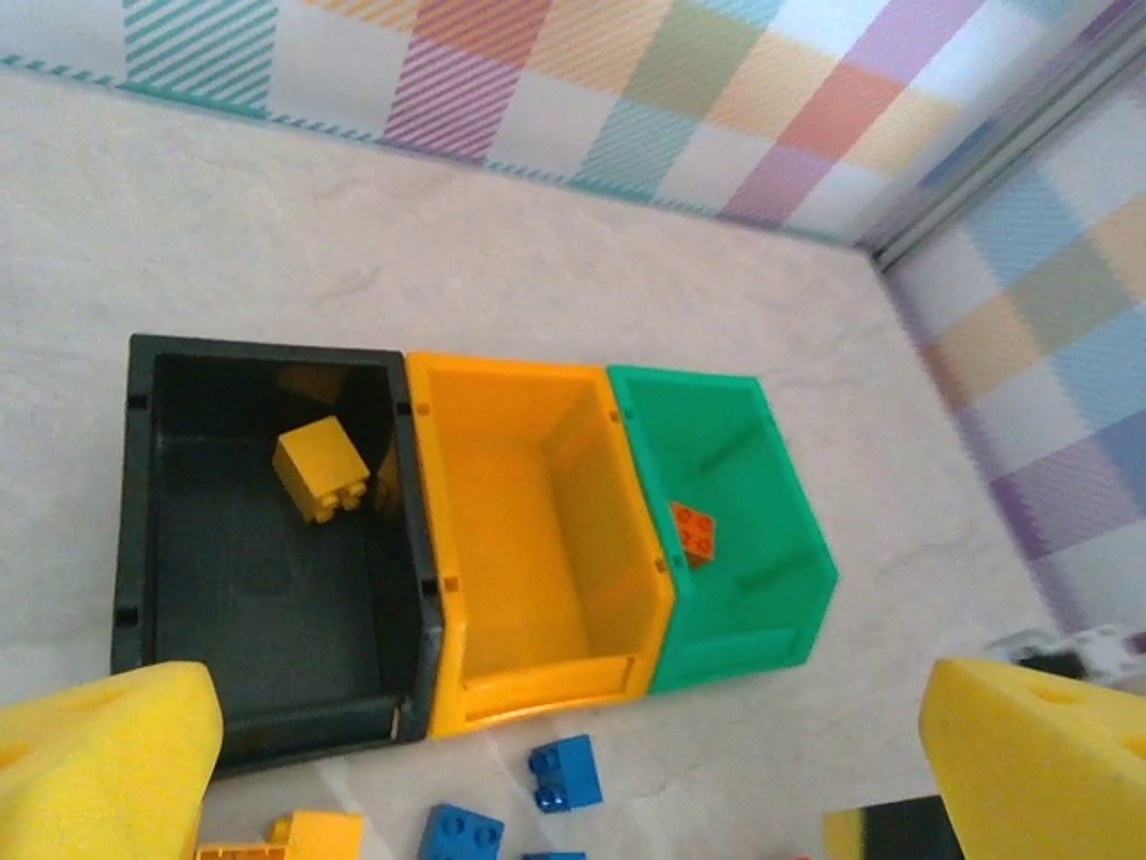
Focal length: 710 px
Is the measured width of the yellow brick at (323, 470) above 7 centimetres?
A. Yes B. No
B
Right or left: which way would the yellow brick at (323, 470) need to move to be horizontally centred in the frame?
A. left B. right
B
